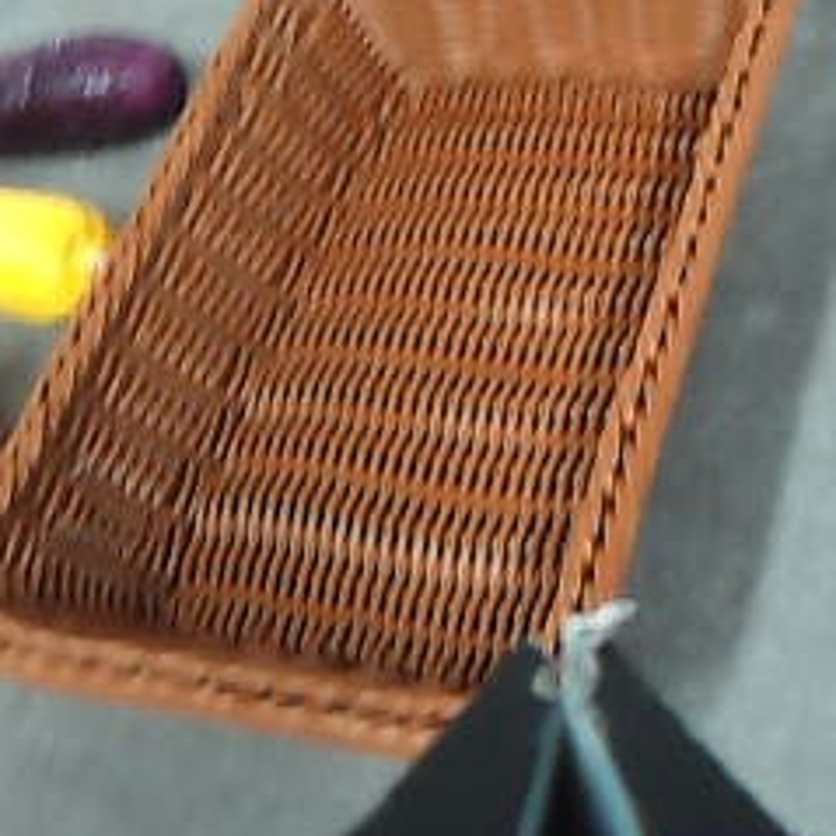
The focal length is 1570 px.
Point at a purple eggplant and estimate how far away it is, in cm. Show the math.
Pixel: (78, 92)
Opposite edges: (4, 56), (13, 153)
Size in pixels = √((13 - 4)² + (153 - 56)²) = 97 px
Actual size ≈ 3.7 cm
Depth = focal length × actual size / size in pixels = 1570 × 3.7 / 97 = 59.9 cm
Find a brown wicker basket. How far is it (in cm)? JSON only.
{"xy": [334, 445], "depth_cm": 49.7}
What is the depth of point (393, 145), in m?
0.564
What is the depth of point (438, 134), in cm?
56.0
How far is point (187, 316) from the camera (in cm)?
49.7
